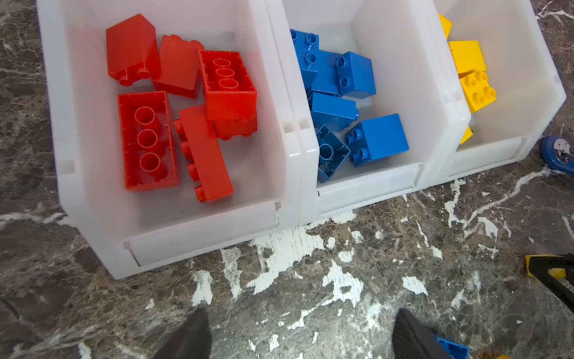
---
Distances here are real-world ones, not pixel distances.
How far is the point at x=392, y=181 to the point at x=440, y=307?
0.130 meters
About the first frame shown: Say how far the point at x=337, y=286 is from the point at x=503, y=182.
0.219 meters
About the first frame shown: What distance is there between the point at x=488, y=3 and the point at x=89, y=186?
0.355 meters
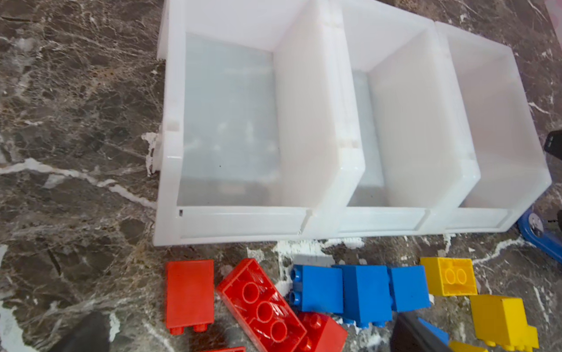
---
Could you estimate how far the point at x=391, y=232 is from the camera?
0.272 meters
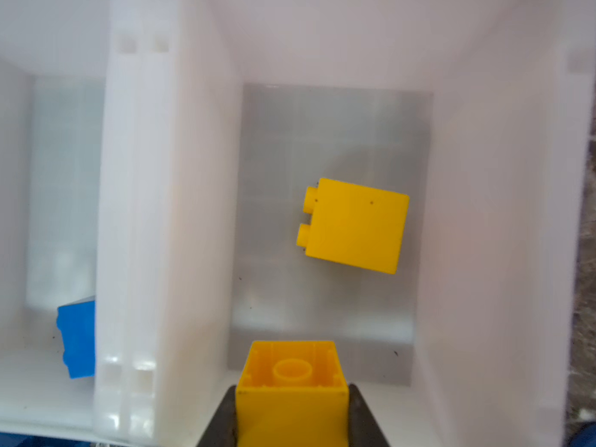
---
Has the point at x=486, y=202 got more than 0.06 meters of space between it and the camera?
Yes
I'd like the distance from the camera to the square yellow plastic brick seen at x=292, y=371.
0.090 meters
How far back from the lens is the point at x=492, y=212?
0.097 meters
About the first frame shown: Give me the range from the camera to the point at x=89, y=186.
0.141 meters
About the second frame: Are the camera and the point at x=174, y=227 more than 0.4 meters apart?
No
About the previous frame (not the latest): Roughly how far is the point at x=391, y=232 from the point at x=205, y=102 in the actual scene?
0.192 meters
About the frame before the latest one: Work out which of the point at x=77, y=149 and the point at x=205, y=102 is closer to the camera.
The point at x=77, y=149
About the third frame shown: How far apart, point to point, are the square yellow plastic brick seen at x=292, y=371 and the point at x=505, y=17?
0.127 meters
